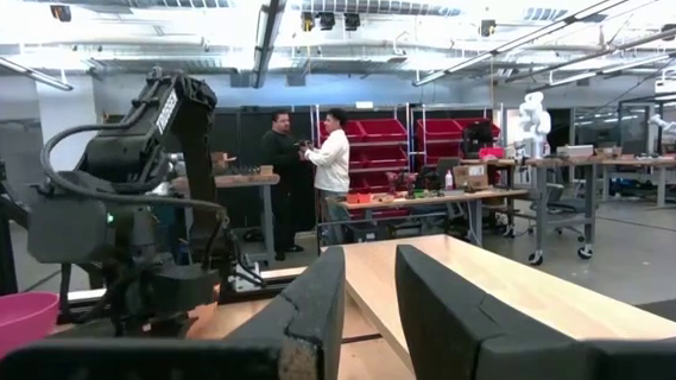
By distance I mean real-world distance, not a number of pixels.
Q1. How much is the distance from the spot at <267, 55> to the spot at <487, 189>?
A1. Approximately 3.08 m.

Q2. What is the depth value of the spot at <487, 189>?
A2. Approximately 3.70 m.

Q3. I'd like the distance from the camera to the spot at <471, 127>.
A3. Approximately 4.71 m.

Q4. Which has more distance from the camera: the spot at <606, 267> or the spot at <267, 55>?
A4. The spot at <267, 55>.

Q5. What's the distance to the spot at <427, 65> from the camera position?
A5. Approximately 5.47 m.

